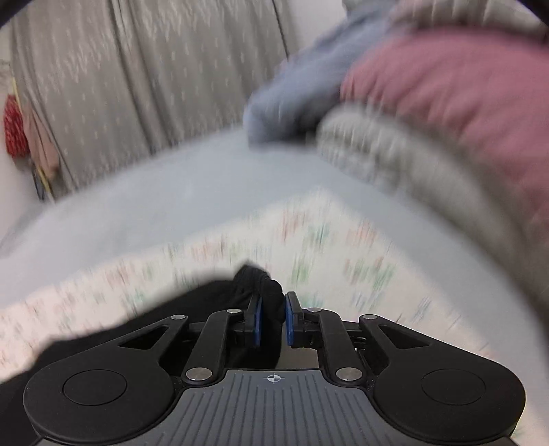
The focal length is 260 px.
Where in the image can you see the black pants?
(261, 285)

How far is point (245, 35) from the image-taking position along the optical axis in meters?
1.462

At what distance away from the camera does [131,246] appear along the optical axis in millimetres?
387

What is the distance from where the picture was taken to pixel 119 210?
554mm

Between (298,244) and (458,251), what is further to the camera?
(298,244)

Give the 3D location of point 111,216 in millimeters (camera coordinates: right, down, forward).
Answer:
(-408, -50, 537)

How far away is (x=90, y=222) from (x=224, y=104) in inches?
60.32

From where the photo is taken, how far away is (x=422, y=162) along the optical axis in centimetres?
26.0

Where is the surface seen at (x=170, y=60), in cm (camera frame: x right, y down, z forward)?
(-77.7, -128.6, 142.9)

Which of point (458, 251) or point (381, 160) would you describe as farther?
point (381, 160)

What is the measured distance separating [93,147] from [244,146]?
166.2 cm

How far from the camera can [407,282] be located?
0.693 feet

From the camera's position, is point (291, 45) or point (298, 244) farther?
point (291, 45)

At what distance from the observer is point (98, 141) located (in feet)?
5.116

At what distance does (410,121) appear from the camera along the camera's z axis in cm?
26.4

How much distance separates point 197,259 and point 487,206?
1.088ft

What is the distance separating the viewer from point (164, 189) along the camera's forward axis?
583 mm

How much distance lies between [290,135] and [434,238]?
1.562ft
